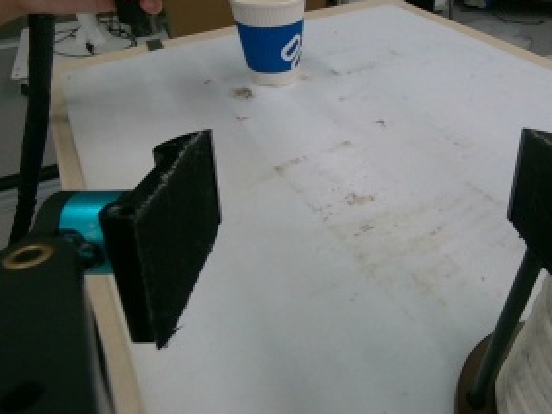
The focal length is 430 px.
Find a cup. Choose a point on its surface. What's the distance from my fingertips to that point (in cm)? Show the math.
Where the fingertips would meet: at (365, 203), depth ≈ 11.2 cm
Cup: at (264, 43), depth ≈ 44.1 cm
Forward = object depth - fingertip depth = 44.1 - 11.2 = 32.9 cm
Right of the fingertips ≈ -7.9 cm
Down from the fingertips ≈ -14.7 cm
Straight-line distance = √(forward² + right² + down²) = √(32.9² + (-7.9)² + (-14.7)²) = 36.9 cm
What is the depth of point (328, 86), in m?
0.472
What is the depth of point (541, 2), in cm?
304.2
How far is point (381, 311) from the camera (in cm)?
24.7
